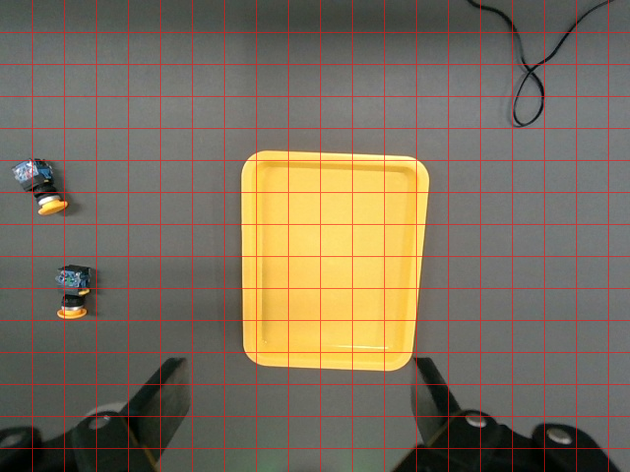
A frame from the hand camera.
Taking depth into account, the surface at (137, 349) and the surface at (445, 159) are 57.9 centimeters apart.
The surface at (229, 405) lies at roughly 65.2 centimeters from the camera.
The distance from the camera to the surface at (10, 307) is 62.4 centimeters.
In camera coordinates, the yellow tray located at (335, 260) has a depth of 58.8 centimeters.
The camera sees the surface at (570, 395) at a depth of 63.1 centimeters.
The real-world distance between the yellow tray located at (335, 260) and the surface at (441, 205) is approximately 17.9 centimeters.
